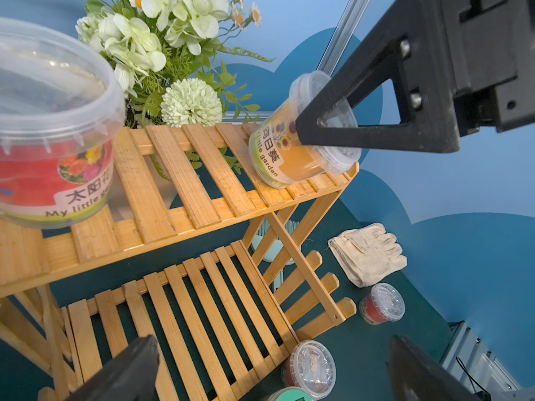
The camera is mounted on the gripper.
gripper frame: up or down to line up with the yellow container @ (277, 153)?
up
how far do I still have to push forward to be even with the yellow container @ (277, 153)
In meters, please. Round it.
0.11 meters
